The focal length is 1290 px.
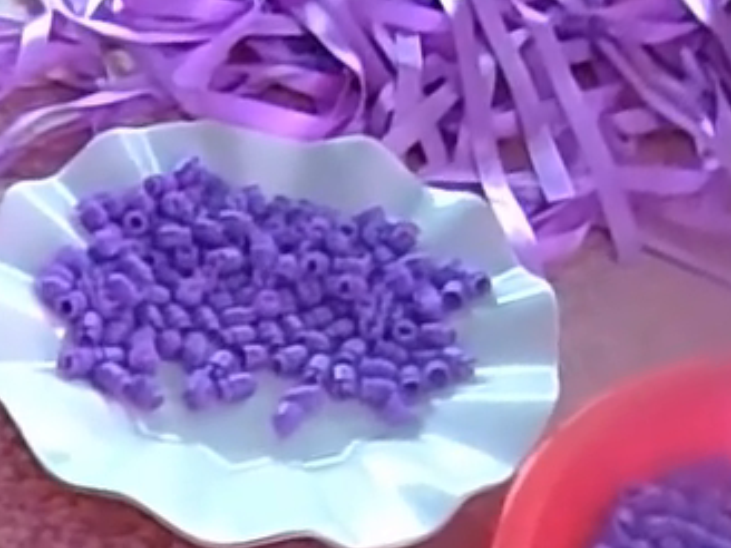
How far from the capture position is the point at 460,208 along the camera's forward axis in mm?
464

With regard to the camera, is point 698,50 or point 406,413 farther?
point 698,50

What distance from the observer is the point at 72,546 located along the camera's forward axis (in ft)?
1.153

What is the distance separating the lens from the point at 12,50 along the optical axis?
0.516 meters

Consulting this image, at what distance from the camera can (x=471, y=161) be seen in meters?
0.518

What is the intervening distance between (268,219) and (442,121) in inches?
4.20

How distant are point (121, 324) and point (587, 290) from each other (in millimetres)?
176

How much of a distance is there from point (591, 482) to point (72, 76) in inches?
10.34

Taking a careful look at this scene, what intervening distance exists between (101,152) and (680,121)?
0.815 feet

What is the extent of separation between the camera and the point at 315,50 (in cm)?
53.6

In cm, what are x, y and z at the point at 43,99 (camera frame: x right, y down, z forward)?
(-12.7, -6.9, 50.2)

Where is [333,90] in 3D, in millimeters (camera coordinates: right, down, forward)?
(-14, -74, 524)

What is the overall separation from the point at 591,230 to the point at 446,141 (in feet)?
0.225

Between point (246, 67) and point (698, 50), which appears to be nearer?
point (246, 67)

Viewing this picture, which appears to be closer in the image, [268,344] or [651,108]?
[268,344]

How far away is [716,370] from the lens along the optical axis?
430mm

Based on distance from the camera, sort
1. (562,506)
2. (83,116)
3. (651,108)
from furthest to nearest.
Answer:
(651,108) > (83,116) > (562,506)

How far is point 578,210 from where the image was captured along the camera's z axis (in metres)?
0.503

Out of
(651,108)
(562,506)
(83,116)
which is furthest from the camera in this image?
(651,108)

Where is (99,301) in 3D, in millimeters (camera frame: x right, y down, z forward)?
(-85, 9, 404)

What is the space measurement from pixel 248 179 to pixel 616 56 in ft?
0.683

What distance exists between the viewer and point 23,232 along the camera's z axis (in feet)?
1.360

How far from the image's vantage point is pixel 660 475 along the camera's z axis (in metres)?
0.399
